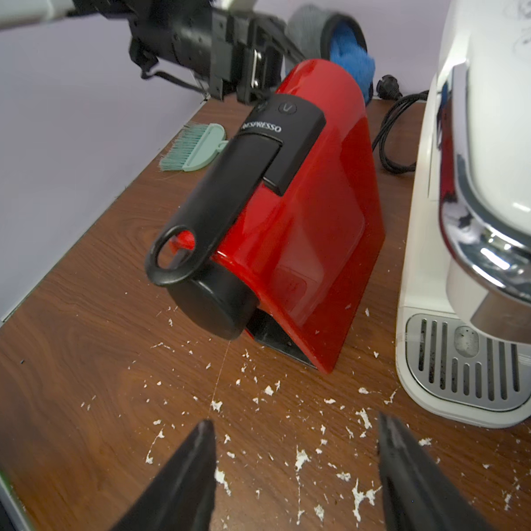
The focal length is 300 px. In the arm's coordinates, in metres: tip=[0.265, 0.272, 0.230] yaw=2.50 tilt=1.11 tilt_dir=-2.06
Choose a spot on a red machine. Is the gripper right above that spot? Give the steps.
Red machine: pixel (278, 246)
Spot straight below the gripper: (356, 474)
Error right in the picture ≈ -0.015 m
Error up in the picture ≈ 0.104 m
Picture right, in the arm's axes = (cos(yaw), sin(yaw)) = (cos(2.50), sin(2.50)) = (-0.801, 0.598)
Picture up, in the arm's axes = (-sin(yaw), cos(yaw)) = (-0.598, -0.801)
Move = error right × picture right + error up × picture up = -0.015 × (-0.801, 0.598) + 0.104 × (-0.598, -0.801) = (-0.050, -0.092) m
New position = tip + move = (0.265, 0.272) + (-0.050, -0.092) = (0.215, 0.180) m
Distance to move = √((-0.050)² + (-0.092)²) = 0.105 m
Lined up (within 0.02 m)? 0.105 ≥ 0.02, so no
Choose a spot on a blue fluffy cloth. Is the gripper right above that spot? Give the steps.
Blue fluffy cloth: pixel (348, 54)
Spot straight below the gripper: (356, 474)
Error right in the picture ≈ 0.052 m, ignoring height (the point only appears left of the landing spot because of the viewpoint)
Error up in the picture ≈ 0.297 m
Picture right, in the arm's axes = (cos(yaw), sin(yaw)) = (cos(2.50), sin(2.50)) = (-0.801, 0.598)
Picture up, in the arm's axes = (-sin(yaw), cos(yaw)) = (-0.598, -0.801)
Move = error right × picture right + error up × picture up = 0.052 × (-0.801, 0.598) + 0.297 × (-0.598, -0.801) = (-0.219, -0.207) m
New position = tip + move = (0.265, 0.272) + (-0.219, -0.207) = (0.046, 0.065) m
Distance to move = √((-0.219)² + (-0.207)²) = 0.301 m
Lined up (within 0.02 m)? 0.301 ≥ 0.02, so no
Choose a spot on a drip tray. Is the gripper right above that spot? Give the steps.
Drip tray: pixel (472, 369)
Spot straight below the gripper: (356, 474)
Error right in the picture ≈ 0.110 m
Error up in the picture ≈ 0.070 m
Picture right, in the arm's axes = (cos(yaw), sin(yaw)) = (cos(2.50), sin(2.50)) = (-0.801, 0.598)
Picture up, in the arm's axes = (-sin(yaw), cos(yaw)) = (-0.598, -0.801)
Move = error right × picture right + error up × picture up = 0.110 × (-0.801, 0.598) + 0.070 × (-0.598, -0.801) = (-0.130, 0.010) m
New position = tip + move = (0.265, 0.272) + (-0.130, 0.010) = (0.135, 0.282) m
Distance to move = √((-0.130)² + 0.010²) = 0.130 m
Lined up (within 0.02 m)? 0.130 ≥ 0.02, so no
